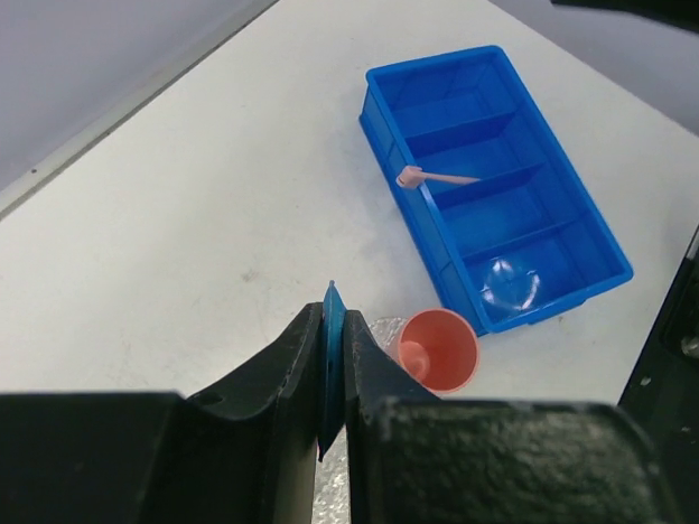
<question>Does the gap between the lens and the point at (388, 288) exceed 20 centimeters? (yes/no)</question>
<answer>Yes.</answer>
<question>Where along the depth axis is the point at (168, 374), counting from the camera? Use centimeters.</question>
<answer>It's 46.5 centimeters away.</answer>
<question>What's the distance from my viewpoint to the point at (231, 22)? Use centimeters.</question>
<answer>Approximately 65.7 centimeters.</answer>
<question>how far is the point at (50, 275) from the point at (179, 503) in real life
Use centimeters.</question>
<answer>About 55.4 centimeters, straight-line.</answer>
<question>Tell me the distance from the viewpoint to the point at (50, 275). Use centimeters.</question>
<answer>48.3 centimeters or so.</answer>
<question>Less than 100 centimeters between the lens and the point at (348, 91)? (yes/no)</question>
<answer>Yes.</answer>
